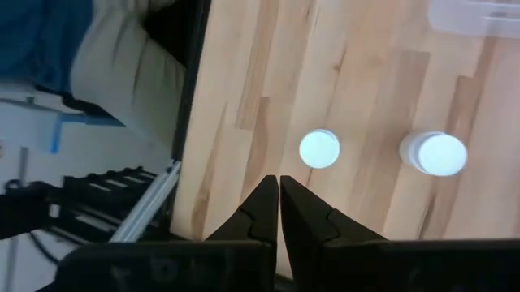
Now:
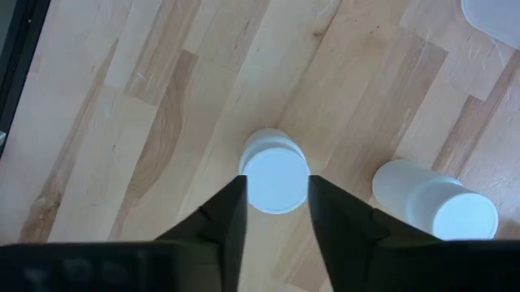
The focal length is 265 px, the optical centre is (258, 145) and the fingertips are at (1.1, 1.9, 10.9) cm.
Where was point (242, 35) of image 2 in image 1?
[292, 81]
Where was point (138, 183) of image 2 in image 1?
[249, 177]
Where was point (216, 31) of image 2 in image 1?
[277, 81]
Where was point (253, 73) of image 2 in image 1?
[303, 101]
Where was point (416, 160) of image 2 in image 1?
[430, 129]
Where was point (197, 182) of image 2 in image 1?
[282, 171]
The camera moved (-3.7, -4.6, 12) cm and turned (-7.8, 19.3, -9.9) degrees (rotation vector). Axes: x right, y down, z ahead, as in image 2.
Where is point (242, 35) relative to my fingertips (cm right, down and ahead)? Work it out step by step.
In image 1: (292, 81)
Lens distortion: small
Corrected for the turn = (292, 81) rotated by (7.8, -19.3, 9.9) degrees = (216, 40)
Parallax in x = 216 - 242 = -26 px
Pixels from centre = 216 - 258 = -42 px
Depth = (focal length * move right - pixels from centre * move ahead) / parallax = (265 * (-3.7) - (-42) * 12) / (-26) = (-980.5 - (-504)) / (-26) = -476.5 / (-26) = 18.3 cm
Right of the camera = (x - centre x) * depth / focal length = (242 - 258) * 18.3 / 265 = -1.1 cm
Down from the camera = (y - centre y) * depth / focal length = (35 - 145) * 18.3 / 265 = -7.6 cm
From the fingertips = (right, down, depth) - fingertips = (-1.1, -7.6, 18.3) - (1.1, 1.9, 10.9) = (-2.2, -9.5, 7.4) cm
Between the fingers? no
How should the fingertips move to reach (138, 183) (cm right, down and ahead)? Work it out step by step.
In image 1: (249, 177)
Lens distortion: small
Corrected for the turn = (249, 177) rotated by (7.8, -19.3, 9.9) degrees = (153, 131)
Parallax in y = 131 - 183 = -52 px
Pixels from centre = 131 - 145 = -14 px
Depth = (focal length * move down - pixels from centre * move ahead) / parallax = (265 * (-4.6) - (-14) * 12) / (-52) = (-1219 - (-168)) / (-52) = -1051 / (-52) = 20.2 cm
Right of the camera = (x - centre x) * depth / focal length = (138 - 258) * 20.2 / 265 = -9.1 cm
Down from the camera = (y - centre y) * depth / focal length = (183 - 145) * 20.2 / 265 = 2.9 cm
From the fingertips = (right, down, depth) - fingertips = (-9.1, 2.9, 20.2) - (1.1, 1.9, 10.9) = (-10.2, 1.0, 9.3) cm
Between the fingers? no
